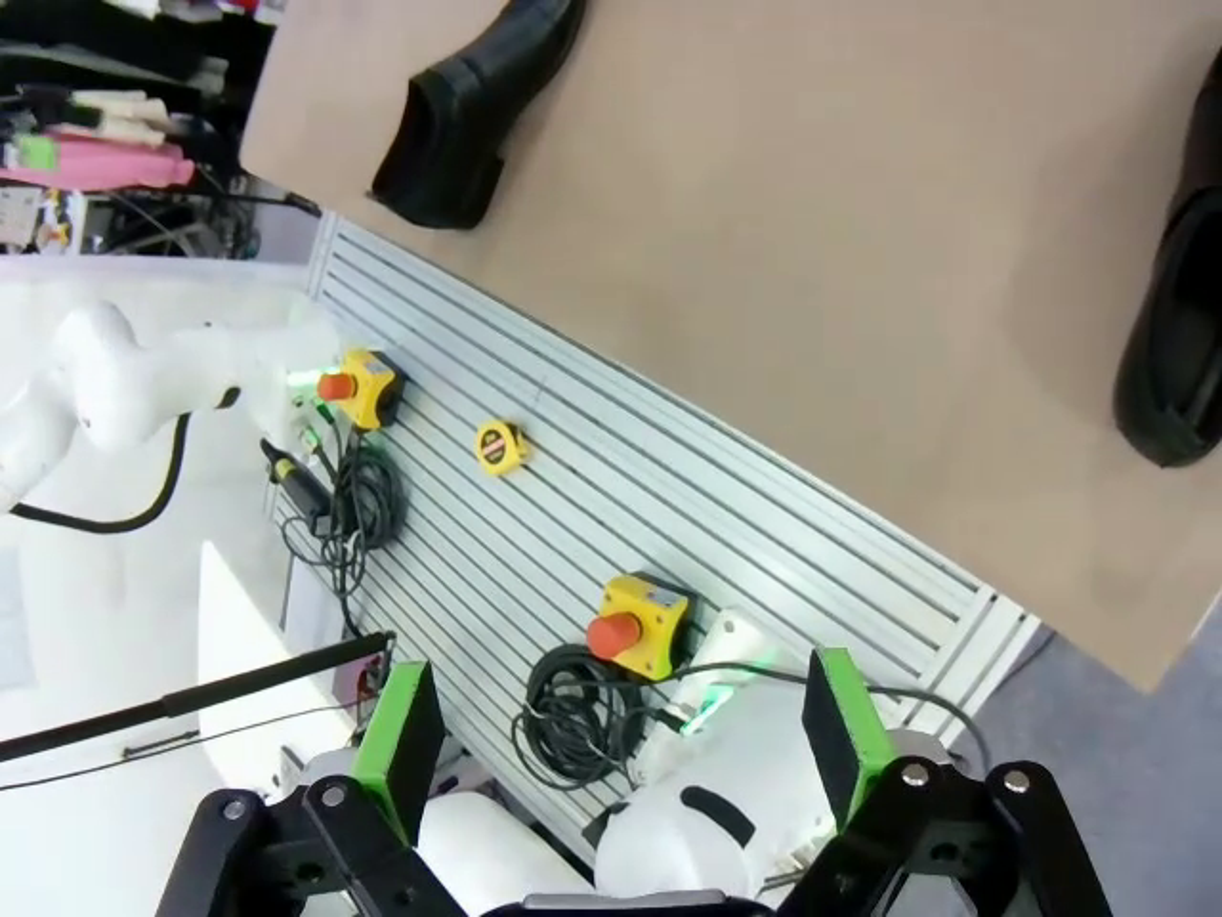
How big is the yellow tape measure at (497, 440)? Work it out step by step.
Actual size ≈ 6.1 cm
Opposite edges: (488, 421), (512, 469)
Size in the image = √((512 − 488)² + (469 − 421)²) = 54 px
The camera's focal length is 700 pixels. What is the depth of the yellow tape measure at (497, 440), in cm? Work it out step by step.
Depth = focal length × actual size / size in the image = 700 × 6.1 / 54 = 79.1 cm
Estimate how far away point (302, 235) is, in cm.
239.4
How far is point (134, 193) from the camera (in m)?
2.620
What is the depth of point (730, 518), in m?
0.631
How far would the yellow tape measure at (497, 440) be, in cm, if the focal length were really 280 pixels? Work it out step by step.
Depth = focal length × actual size / size in the image = 280 × 6.1 / 54 = 31.6 cm
